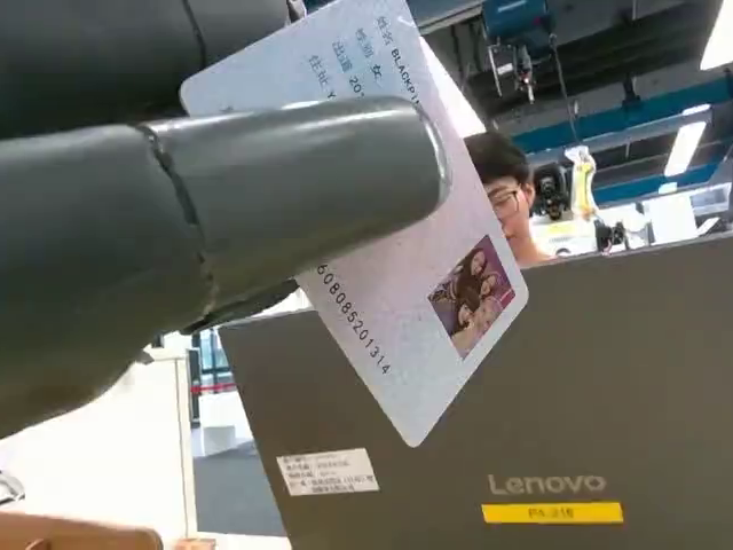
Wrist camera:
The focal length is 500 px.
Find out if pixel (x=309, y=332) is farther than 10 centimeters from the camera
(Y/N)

Y

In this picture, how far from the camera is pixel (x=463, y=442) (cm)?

Pixel (x=463, y=442) sits about 27.2 centimeters away.

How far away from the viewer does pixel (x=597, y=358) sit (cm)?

Somewhere near 24.0 centimeters.

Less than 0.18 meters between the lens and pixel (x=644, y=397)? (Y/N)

N

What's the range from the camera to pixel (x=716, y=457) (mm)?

Maybe 232 millimeters.

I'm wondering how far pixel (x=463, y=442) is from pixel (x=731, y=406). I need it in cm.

Roughly 13.4 centimeters in a straight line.

